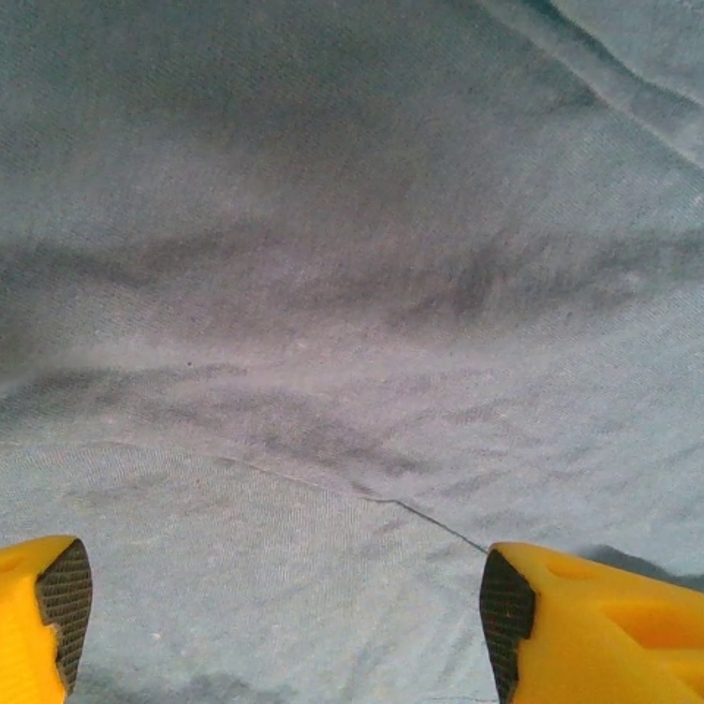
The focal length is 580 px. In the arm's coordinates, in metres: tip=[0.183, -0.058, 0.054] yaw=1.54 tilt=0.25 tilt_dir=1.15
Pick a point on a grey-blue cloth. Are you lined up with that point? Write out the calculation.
Grey-blue cloth: at (295, 304)
Going straight down, the gripper lands at: (241, 409)
Offset right in the image ≈ 0.012 m
Offset up in the image ≈ 0.025 m
Image right, in the arm's axes = (cos(yaw), sin(yaw)) = (cos(1.54), sin(1.54)) = (0.031, 1.000)
Image up, in the arm's axes = (-sin(yaw), cos(yaw)) = (-1.000, 0.031)
Move = offset right * image right + offset up * image up = 0.012 * (0.031, 1.000) + 0.025 * (-1.000, 0.031) = (-0.025, 0.013) m
New position = tip + move = (0.183, -0.058) + (-0.025, 0.013) = (0.158, -0.045) m
Distance to move = sqrt((-0.025)^2 + 0.013^2) = 0.028 m
Lined up (within 0.02 m)? 0.028 >= 0.02, so no
